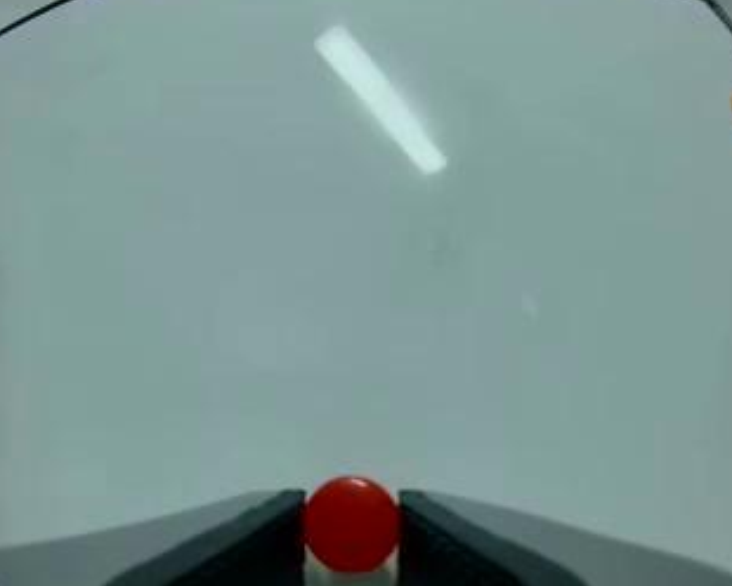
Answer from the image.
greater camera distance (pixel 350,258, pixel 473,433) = Pixel 350,258.
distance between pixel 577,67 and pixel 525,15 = 64 mm.
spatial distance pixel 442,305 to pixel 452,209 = 45 mm.
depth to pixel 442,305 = 137 mm.
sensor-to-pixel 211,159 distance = 168 mm.
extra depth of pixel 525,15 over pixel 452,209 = 60 mm.
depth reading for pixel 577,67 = 190 mm.
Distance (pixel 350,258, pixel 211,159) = 93 mm.
